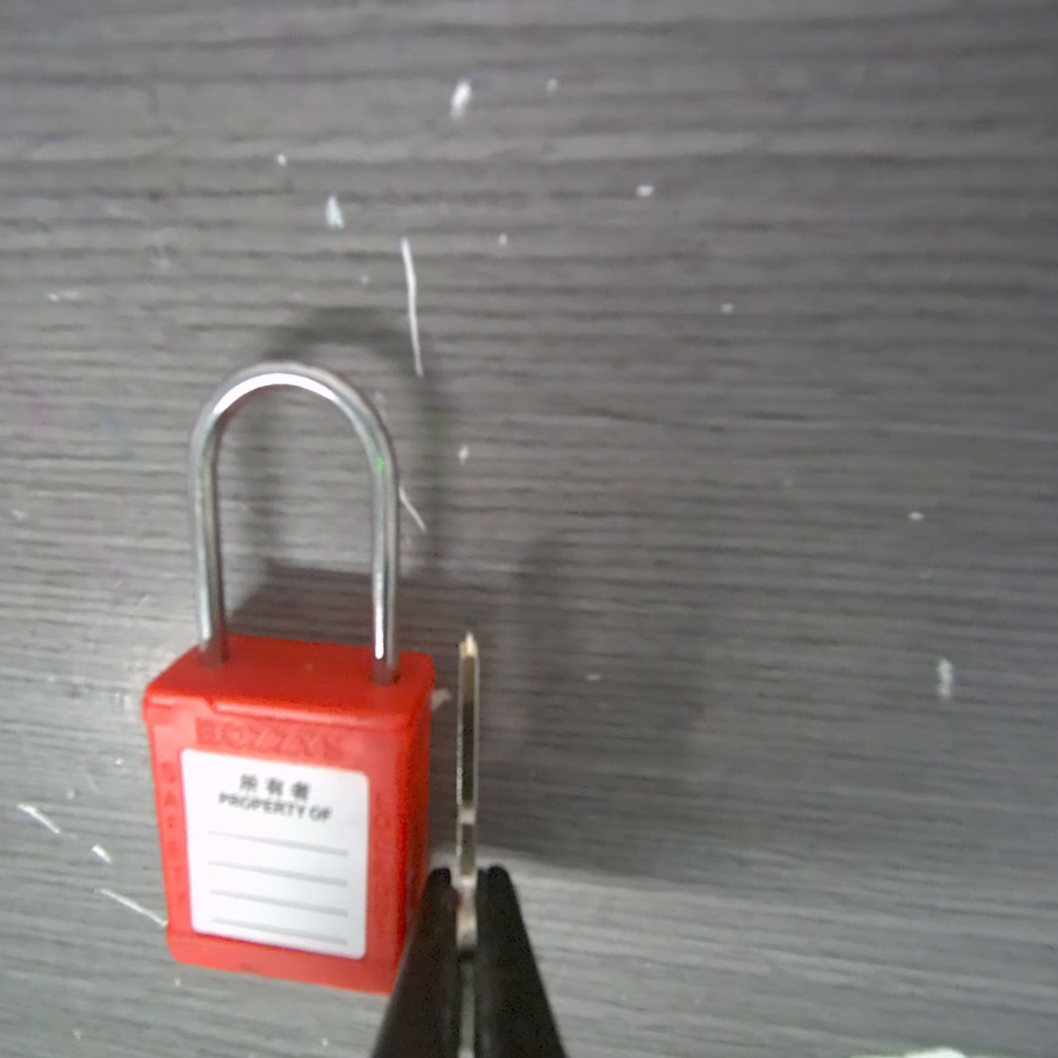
**For this image, determine the depth of the lock. Don't use digits.**
eighty-two millimetres

**What width must the gripper clear to close on the lock? Don't use digits.**
thirty-nine millimetres

**Measure the lock for me, longest side. Don't use digits.**
eighty-five millimetres

